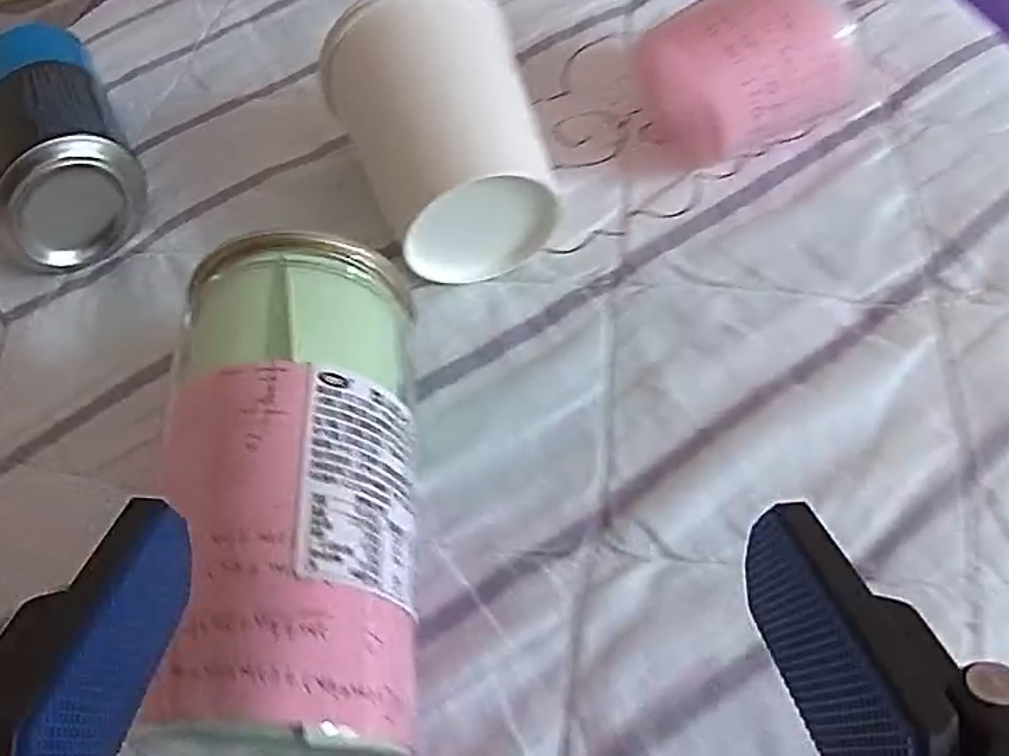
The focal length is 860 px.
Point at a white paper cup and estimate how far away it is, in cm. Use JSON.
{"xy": [447, 147], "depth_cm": 26.1}
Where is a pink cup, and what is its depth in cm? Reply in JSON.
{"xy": [745, 71], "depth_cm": 27.3}
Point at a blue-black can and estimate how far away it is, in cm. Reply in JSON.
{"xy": [52, 147], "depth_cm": 28.5}
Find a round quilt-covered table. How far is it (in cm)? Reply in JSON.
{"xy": [829, 341], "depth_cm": 24.9}
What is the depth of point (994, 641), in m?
0.18
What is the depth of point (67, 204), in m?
0.30
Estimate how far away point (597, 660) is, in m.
0.20
